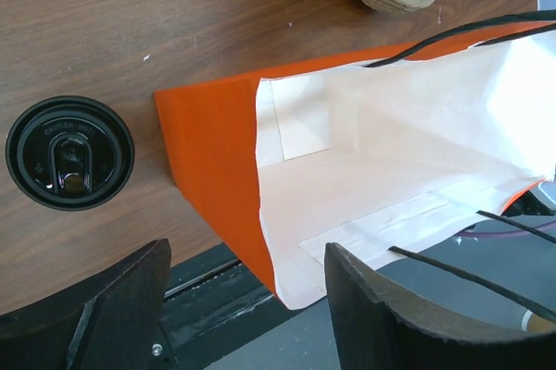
Prompt: From the tips of the fingers, how far is it to the black lid (mm)? A rough figure will do. Reply in plain English.
Response: Measured from the fingertips, the black lid is 187 mm away.

